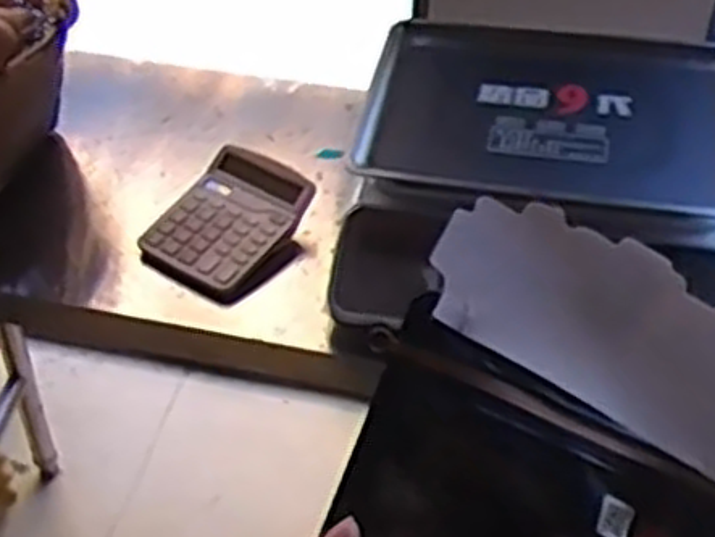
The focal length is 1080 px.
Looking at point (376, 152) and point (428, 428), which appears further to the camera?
point (376, 152)

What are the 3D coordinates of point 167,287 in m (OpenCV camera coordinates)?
(-0.178, 0.018, 1.000)

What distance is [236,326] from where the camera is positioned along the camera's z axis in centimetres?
96.5

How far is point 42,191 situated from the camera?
1.229 m

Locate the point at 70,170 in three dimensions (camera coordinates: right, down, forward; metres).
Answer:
(-0.324, -0.111, 1.204)

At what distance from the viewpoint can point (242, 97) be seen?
1.176 meters

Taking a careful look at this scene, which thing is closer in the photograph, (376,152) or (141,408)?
(376,152)

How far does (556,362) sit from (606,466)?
0.047m

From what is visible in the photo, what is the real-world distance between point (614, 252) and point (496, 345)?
0.210 ft

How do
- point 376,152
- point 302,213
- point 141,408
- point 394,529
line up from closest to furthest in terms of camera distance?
point 394,529 < point 376,152 < point 302,213 < point 141,408

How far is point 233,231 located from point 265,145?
0.194 m

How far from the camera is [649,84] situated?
3.333ft

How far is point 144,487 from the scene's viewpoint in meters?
1.926

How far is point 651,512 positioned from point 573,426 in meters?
0.049

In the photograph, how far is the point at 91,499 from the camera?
6.327 feet

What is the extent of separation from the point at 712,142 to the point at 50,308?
615 mm

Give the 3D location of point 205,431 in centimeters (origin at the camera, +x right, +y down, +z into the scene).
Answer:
(-27.5, 29.6, 194.0)

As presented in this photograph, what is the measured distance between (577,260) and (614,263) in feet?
0.051

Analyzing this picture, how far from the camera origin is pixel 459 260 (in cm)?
44.3

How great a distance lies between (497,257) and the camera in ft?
1.463

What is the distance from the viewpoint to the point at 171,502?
6.296 feet

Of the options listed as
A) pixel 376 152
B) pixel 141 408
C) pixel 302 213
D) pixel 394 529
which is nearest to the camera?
pixel 394 529

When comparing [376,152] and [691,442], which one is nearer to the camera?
[691,442]
